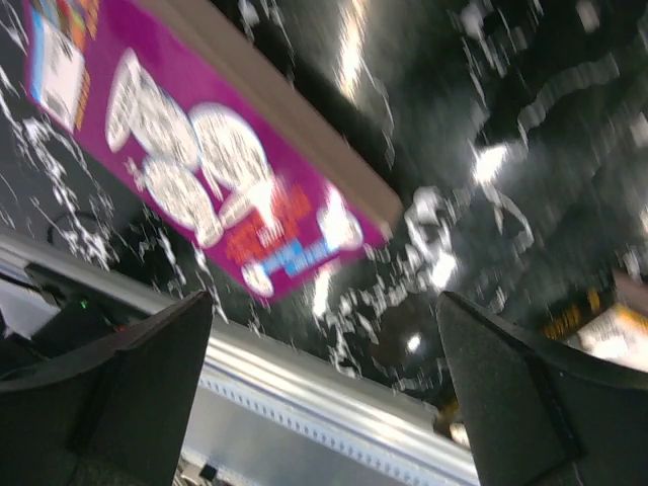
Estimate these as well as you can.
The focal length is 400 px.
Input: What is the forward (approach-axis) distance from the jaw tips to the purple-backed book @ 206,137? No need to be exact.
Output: About 8 cm.
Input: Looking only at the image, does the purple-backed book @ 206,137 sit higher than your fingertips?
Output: Yes.
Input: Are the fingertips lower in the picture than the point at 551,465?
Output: No.
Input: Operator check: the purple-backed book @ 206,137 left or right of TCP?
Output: Left.
